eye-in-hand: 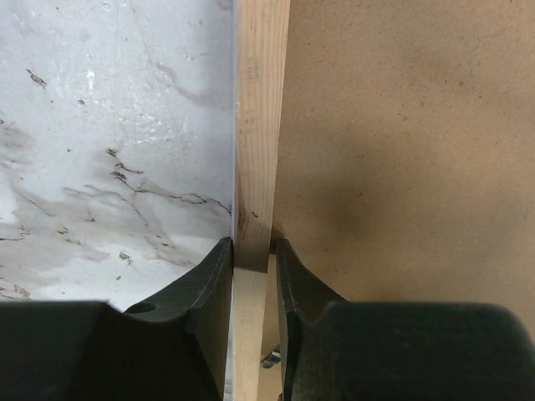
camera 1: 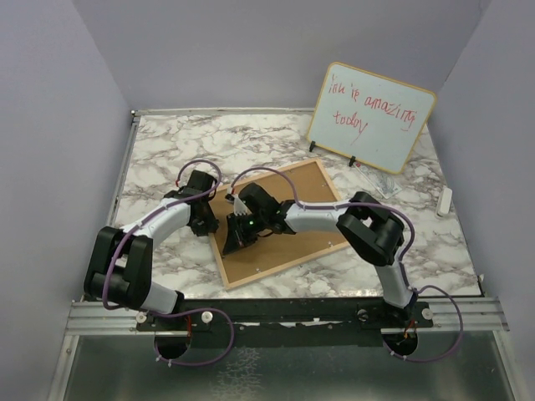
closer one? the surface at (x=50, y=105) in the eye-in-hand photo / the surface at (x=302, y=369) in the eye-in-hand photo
The surface at (x=302, y=369) in the eye-in-hand photo.
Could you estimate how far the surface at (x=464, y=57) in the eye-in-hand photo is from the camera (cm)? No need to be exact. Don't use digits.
Thirteen centimetres.
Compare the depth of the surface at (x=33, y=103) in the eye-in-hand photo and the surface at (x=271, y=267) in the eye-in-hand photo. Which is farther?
The surface at (x=271, y=267) in the eye-in-hand photo.
